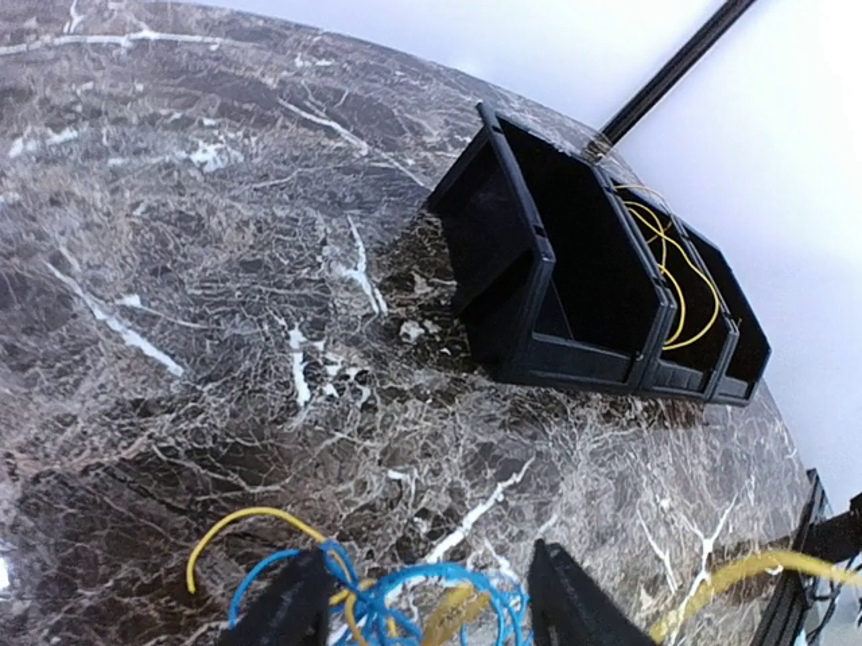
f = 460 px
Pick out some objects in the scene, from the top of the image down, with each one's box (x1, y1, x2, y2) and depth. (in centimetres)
1. black plastic bin: [428, 105, 676, 393], 34.9 cm
2. black plastic bin: [613, 183, 739, 401], 34.6 cm
3. black plastic bin: [683, 223, 770, 405], 40.3 cm
4. yellow cable: [186, 507, 368, 646], 15.6 cm
5. yellow cable: [651, 550, 862, 643], 27.9 cm

